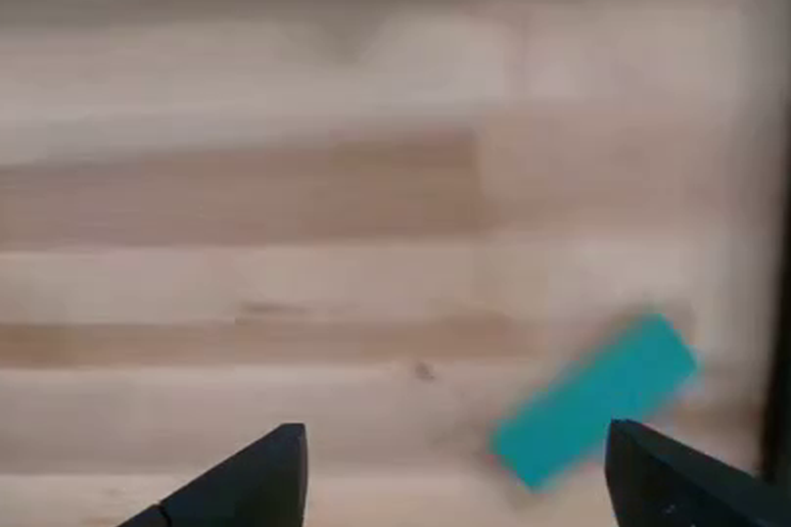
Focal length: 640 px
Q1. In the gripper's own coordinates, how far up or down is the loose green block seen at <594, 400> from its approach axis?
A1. Down 4.8 centimetres

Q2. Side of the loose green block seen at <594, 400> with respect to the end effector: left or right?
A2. Right

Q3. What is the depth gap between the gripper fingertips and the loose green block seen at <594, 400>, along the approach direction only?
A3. 11.6 centimetres

